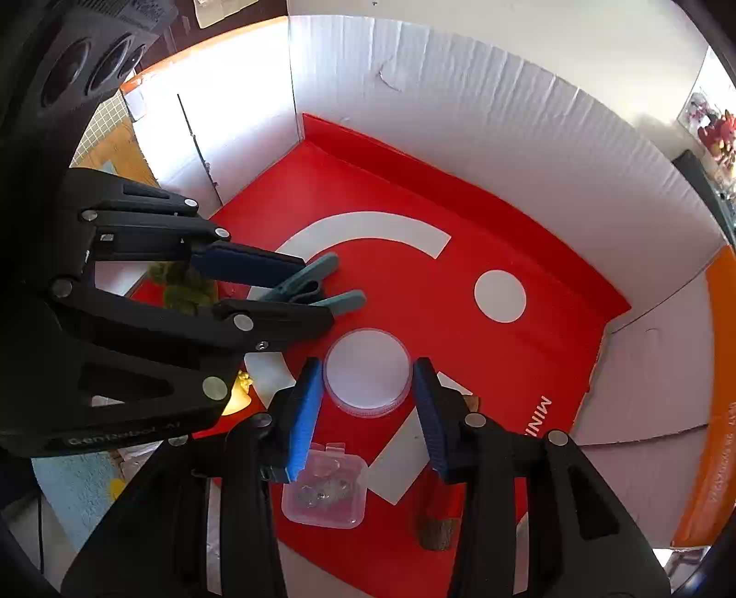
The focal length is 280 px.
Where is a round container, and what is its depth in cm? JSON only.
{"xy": [366, 364], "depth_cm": 11.6}
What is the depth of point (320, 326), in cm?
11.9
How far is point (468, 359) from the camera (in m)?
0.132
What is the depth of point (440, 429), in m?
0.073
